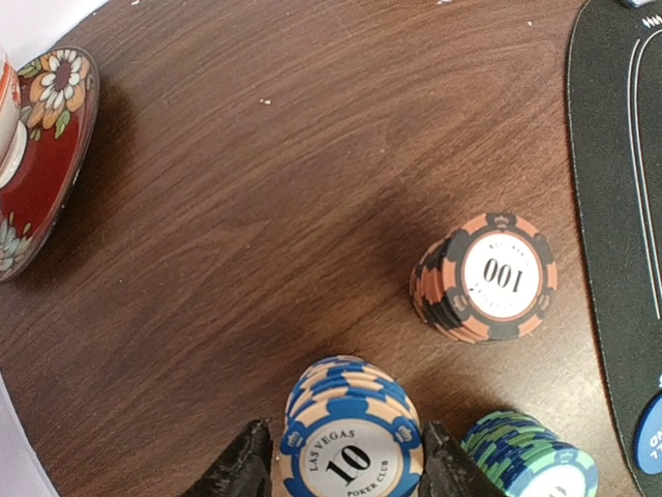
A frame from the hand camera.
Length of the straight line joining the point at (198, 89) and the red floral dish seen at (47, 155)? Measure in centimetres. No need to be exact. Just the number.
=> 10
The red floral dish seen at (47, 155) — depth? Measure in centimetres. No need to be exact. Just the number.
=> 15
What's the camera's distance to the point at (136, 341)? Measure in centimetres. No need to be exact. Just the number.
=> 14
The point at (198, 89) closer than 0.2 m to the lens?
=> Yes
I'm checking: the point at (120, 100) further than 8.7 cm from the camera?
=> Yes
